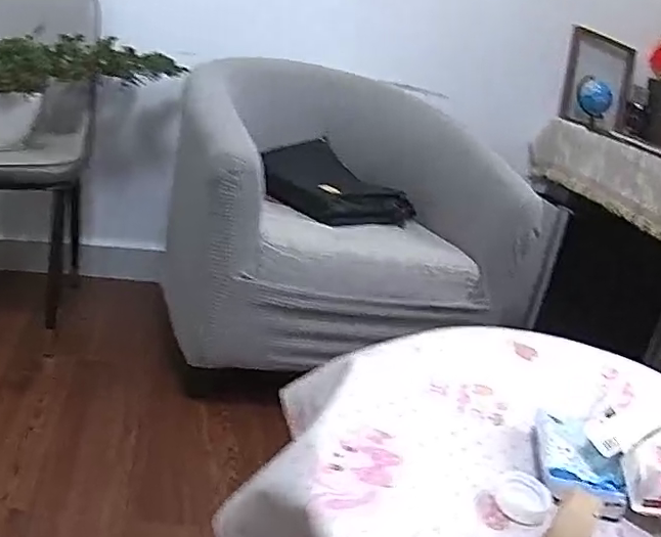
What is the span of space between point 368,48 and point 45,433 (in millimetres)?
1263

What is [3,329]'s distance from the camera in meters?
1.33

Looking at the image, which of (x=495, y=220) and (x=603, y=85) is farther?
(x=603, y=85)

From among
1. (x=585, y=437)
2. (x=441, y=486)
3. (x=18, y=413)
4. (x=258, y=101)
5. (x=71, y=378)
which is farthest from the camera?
(x=258, y=101)

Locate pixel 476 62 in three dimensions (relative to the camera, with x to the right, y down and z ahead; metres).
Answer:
(0.433, -0.595, 1.714)

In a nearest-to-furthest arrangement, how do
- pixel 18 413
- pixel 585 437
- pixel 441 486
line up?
1. pixel 441 486
2. pixel 585 437
3. pixel 18 413

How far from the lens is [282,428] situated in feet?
3.94

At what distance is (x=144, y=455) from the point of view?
103.1cm

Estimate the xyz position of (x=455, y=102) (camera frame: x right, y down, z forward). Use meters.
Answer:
(0.370, -0.480, 1.747)

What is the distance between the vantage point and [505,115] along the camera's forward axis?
178.7cm

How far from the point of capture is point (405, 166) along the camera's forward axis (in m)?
1.51

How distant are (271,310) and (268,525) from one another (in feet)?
2.78

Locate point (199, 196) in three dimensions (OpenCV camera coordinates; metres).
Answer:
(-0.225, -0.128, 1.086)

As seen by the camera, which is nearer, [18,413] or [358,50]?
[18,413]

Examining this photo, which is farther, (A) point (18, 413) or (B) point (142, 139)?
(B) point (142, 139)

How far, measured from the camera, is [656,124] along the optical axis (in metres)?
1.72

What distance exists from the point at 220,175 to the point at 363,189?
17.68 inches

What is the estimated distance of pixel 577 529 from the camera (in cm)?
24.5

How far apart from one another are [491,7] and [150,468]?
4.928 ft

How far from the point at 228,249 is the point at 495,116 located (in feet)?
3.48

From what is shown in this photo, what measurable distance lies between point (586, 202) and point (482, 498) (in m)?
1.49

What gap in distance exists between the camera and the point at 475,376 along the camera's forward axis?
0.43 meters

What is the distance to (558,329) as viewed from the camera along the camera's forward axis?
1711 millimetres
